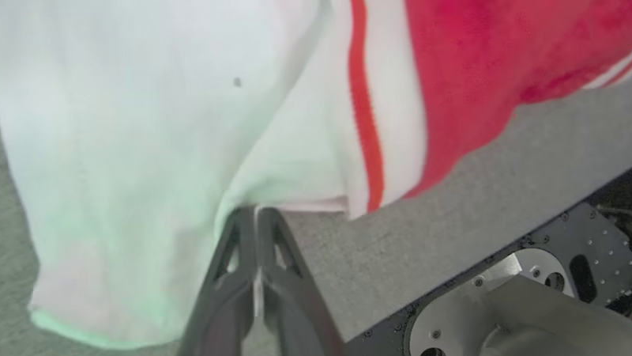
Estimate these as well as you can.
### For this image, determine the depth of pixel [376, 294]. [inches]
5.4

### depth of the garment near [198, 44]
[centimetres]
9.4

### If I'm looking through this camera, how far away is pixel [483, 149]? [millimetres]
134

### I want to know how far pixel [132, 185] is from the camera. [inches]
3.8

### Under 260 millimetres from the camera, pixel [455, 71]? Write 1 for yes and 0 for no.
1

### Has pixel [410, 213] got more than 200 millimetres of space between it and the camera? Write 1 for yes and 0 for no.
0

